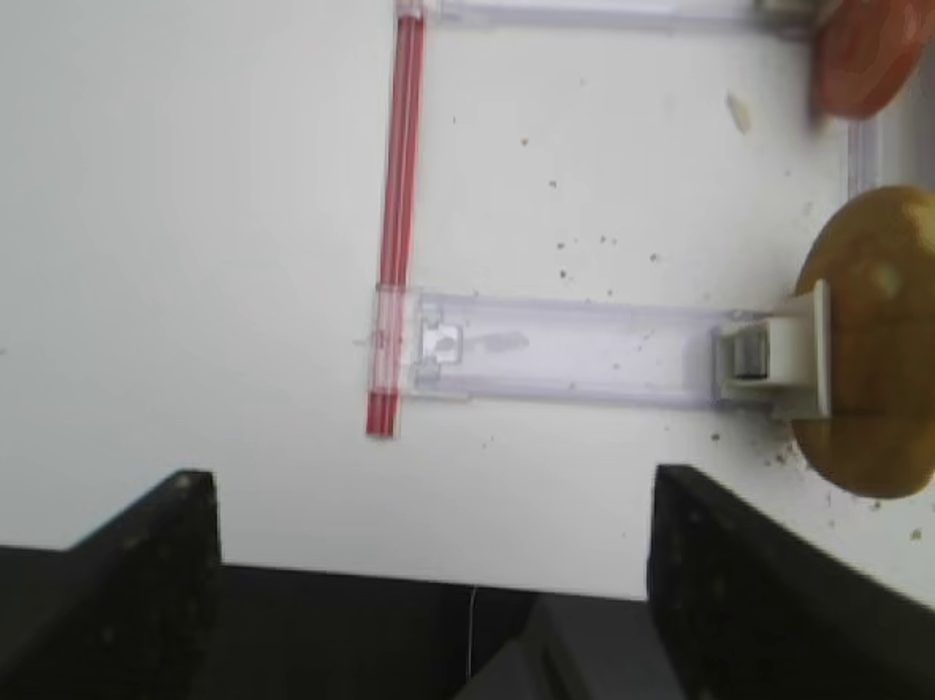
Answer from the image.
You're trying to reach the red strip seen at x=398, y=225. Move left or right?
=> left
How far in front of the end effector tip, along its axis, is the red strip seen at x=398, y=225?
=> 18cm
